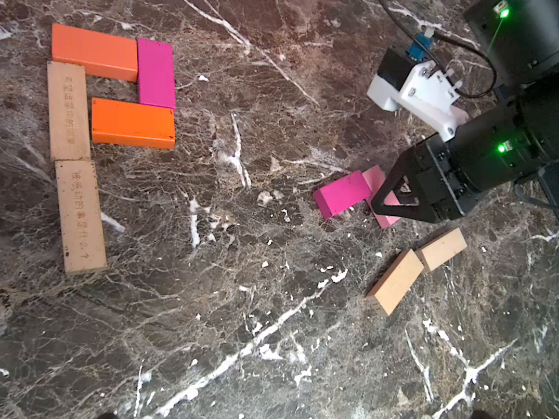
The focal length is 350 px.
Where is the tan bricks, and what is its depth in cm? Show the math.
Position in the image: (67, 109)
Opposite edges: (65, 63), (70, 159)
Size in pixels = sqrt((70 - 65)**2 + (159 - 63)**2) = 96 px
Physical size ~ 7.3 cm
Distance = focal length * physical size / size in pixels = 350 * 7.3 / 96 = 26.6 cm
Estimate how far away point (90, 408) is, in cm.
22.9
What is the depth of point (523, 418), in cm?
40.8
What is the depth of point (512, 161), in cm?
26.5
